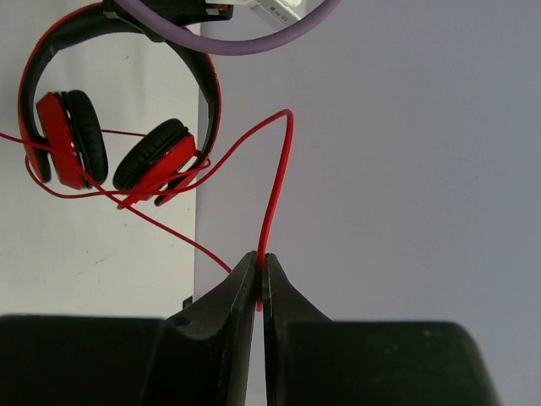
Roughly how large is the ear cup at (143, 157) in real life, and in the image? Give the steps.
Actual span ≈ 8.1 cm
Endpoints: (114, 186), (180, 121)
Span in the image = √((180 - 114)² + (186 - 121)²) = 93 px
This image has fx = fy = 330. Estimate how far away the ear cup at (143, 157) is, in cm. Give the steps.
Distance from the camera = focal length × actual span / span in the image = 330 × 8.1 / 93 = 28.7 cm
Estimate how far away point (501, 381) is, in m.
0.505
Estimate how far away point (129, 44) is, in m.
0.500
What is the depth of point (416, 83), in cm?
47.9
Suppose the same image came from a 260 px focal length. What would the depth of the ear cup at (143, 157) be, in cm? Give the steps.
Distance from the camera = focal length × actual span / span in the image = 260 × 8.1 / 93 = 22.6 cm
